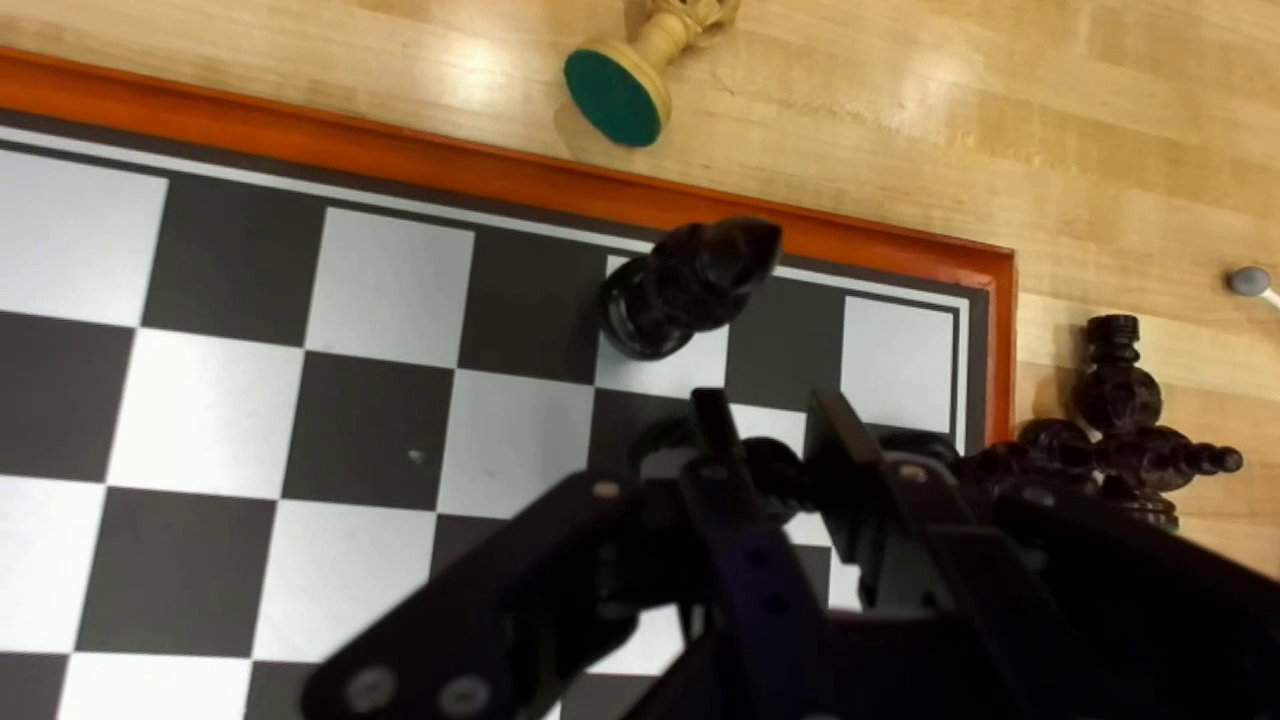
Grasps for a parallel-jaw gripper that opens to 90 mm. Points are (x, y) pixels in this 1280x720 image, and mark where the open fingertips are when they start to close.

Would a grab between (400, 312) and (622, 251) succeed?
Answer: No

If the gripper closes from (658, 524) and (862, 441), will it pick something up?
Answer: No

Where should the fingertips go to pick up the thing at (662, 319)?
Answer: [[626, 376], [742, 195]]

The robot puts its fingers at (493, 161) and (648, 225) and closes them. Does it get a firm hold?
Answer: No

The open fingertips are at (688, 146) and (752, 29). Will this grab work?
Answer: No

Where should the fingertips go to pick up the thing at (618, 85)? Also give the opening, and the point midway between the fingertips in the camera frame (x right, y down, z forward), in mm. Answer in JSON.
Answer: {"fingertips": [[572, 173], [641, 47]], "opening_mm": 51, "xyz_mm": [-11, -81, 236]}

